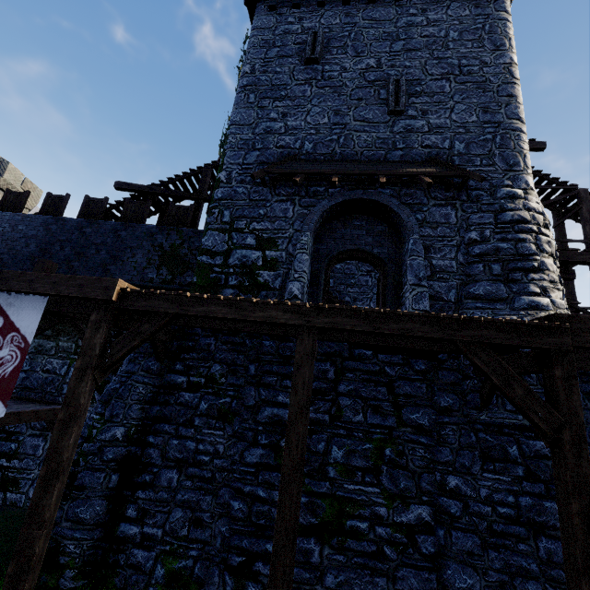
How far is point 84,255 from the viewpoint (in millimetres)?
11680

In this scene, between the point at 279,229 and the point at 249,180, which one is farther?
the point at 249,180

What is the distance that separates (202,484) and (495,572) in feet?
18.8

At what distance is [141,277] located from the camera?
37.1 ft

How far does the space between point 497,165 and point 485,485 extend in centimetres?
846

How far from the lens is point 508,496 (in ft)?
18.7

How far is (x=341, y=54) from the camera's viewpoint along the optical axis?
1094 centimetres

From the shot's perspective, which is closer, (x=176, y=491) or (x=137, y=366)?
(x=176, y=491)

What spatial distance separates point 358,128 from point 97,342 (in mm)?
9668

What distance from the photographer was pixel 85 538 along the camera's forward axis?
19.2 feet

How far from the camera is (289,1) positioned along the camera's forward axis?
40.1 ft

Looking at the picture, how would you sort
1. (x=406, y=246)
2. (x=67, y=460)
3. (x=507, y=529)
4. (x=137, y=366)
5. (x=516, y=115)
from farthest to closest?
(x=516, y=115), (x=406, y=246), (x=137, y=366), (x=507, y=529), (x=67, y=460)

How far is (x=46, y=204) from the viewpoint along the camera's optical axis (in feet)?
44.8

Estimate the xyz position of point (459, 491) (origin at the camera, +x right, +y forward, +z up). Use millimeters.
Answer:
(3279, 5879, -3922)

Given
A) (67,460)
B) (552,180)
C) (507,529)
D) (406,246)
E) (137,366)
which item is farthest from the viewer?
(552,180)

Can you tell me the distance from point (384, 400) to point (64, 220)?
45.7ft

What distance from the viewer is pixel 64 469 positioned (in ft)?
16.4

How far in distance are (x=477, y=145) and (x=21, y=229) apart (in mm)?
17266

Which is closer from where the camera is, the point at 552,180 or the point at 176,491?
the point at 176,491

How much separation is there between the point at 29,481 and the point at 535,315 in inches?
625

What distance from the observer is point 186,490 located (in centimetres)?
629

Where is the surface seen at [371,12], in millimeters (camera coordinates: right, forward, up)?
(2978, 11414, 10933)

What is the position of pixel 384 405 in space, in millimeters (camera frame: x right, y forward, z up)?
(2066, 6781, -2532)
